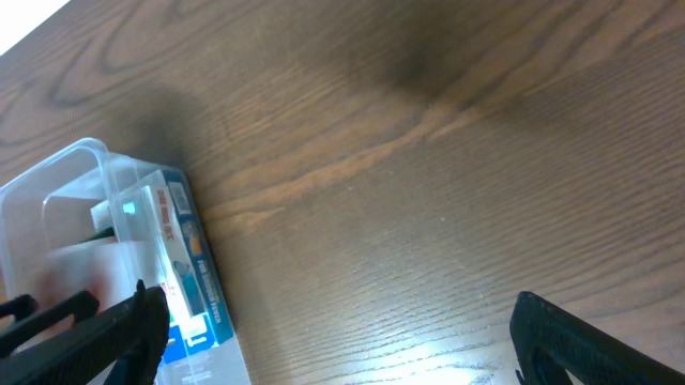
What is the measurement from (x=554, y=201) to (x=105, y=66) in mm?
471

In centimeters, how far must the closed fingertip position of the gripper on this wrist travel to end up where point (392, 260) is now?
19.6

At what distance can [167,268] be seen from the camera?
0.282m

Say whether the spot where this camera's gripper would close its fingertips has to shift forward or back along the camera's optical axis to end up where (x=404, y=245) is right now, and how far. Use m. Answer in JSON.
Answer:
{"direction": "forward", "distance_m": 0.187}

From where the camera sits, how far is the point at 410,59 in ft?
0.941

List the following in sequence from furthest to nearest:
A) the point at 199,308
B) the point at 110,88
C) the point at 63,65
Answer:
the point at 63,65, the point at 110,88, the point at 199,308

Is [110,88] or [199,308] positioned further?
[110,88]

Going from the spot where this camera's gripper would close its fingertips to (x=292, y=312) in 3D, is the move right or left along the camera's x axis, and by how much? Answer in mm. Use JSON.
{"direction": "left", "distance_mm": 41}

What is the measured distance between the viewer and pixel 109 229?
0.309 m

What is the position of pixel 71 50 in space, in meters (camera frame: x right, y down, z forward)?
(-0.320, -0.168, 0.411)

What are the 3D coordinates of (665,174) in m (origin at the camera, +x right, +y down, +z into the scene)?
(0.219, -0.011, 0.231)

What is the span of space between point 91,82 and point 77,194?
0.503 ft

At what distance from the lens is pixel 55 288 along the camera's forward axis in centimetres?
29.7

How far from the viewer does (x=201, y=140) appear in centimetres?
34.7

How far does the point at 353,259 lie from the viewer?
0.294 metres

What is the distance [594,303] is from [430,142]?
16.2 centimetres

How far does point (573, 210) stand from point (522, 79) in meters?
0.103

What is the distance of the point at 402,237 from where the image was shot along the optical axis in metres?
0.282

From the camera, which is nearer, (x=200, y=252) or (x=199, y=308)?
(x=199, y=308)

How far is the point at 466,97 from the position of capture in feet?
0.893

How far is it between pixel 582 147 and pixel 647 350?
0.466 feet

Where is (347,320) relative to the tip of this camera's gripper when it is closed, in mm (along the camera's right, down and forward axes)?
(7, 75, 199)

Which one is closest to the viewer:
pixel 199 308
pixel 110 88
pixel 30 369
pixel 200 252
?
pixel 30 369

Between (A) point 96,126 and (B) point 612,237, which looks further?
(A) point 96,126

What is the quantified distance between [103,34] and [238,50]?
0.614ft

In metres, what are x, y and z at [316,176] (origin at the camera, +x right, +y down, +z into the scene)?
(-0.020, -0.012, 0.308)

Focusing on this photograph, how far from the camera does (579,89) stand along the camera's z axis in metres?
0.248
